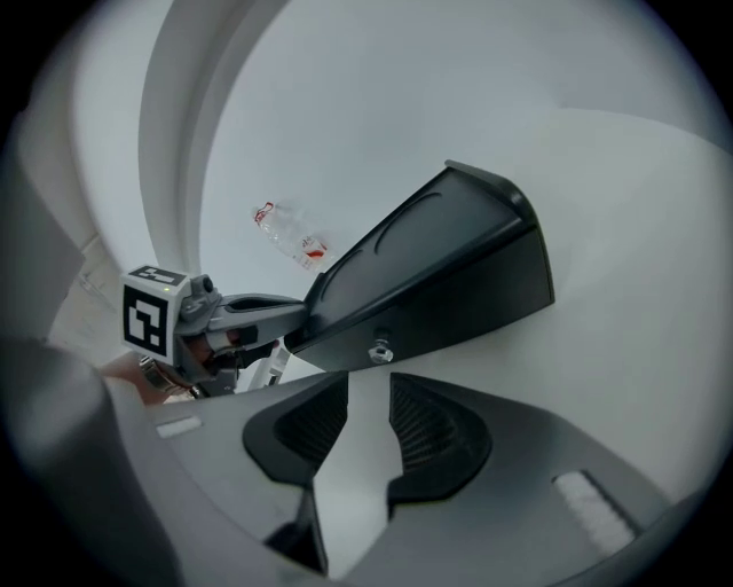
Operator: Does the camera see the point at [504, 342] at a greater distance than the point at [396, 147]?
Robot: No.
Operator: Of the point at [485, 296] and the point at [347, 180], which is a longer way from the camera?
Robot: I'd go with the point at [347, 180].
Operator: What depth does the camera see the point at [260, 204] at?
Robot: 17.0 inches, roughly.
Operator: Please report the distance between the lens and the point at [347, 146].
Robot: Estimated at 12.2 inches.
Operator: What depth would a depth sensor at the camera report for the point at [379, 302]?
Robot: About 4.4 inches from the camera.
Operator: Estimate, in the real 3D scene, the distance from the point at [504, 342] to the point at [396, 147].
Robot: Estimated: 15.5 inches.
